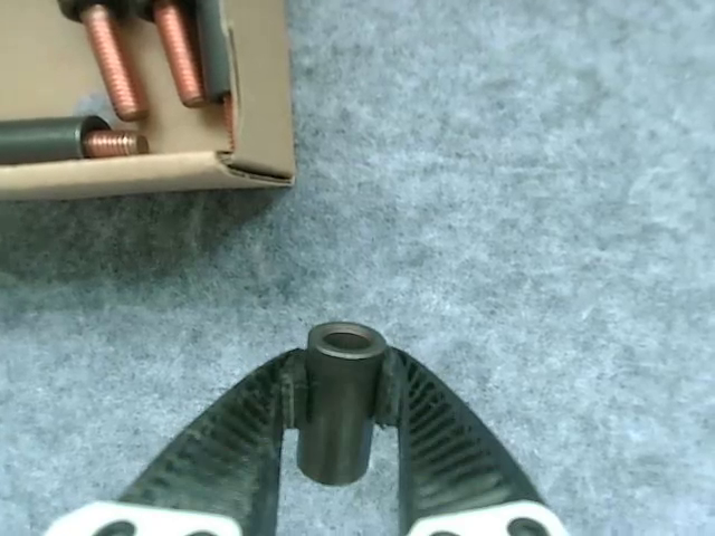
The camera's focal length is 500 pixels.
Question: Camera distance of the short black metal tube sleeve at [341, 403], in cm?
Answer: 10.7 centimetres

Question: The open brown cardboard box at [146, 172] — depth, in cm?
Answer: 10.6 centimetres

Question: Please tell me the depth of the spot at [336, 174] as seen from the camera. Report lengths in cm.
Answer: 15.0 centimetres

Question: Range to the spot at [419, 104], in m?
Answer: 0.144 metres

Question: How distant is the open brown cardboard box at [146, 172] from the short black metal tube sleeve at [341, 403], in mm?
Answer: 64 millimetres

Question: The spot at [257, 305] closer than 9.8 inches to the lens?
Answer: Yes

